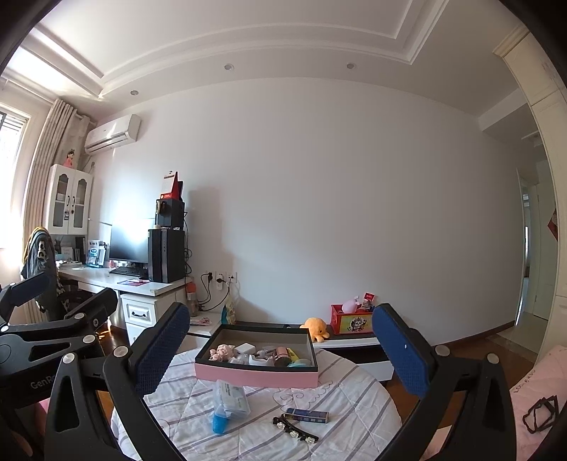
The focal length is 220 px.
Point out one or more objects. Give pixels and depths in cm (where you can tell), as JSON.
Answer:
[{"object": "tray", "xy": [257, 377], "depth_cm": 41.4}, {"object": "clip", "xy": [295, 433]}, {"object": "worktop", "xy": [354, 387], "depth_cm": 39.3}]

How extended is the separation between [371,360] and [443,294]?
1013 millimetres

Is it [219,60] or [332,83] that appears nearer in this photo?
[219,60]

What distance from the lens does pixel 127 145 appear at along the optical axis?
1740mm

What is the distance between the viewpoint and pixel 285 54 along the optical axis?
132.4cm

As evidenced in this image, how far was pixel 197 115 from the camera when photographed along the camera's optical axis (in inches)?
66.67

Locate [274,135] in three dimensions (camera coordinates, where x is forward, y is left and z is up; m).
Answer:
(1.649, 0.045, 0.886)

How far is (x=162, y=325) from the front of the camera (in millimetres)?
83

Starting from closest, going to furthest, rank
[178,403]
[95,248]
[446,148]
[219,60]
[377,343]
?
[178,403] → [377,343] → [219,60] → [446,148] → [95,248]

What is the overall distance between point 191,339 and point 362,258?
135.4 cm

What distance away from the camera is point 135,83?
4.554ft

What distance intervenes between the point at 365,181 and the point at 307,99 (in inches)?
35.35

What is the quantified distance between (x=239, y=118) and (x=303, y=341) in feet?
5.87

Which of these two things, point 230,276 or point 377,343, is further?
point 230,276

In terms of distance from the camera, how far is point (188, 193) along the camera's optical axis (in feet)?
5.49

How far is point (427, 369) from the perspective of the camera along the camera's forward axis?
5.6 cm

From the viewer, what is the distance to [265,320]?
1.61 metres

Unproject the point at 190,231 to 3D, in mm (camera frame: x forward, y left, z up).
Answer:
(1658, 713, 90)
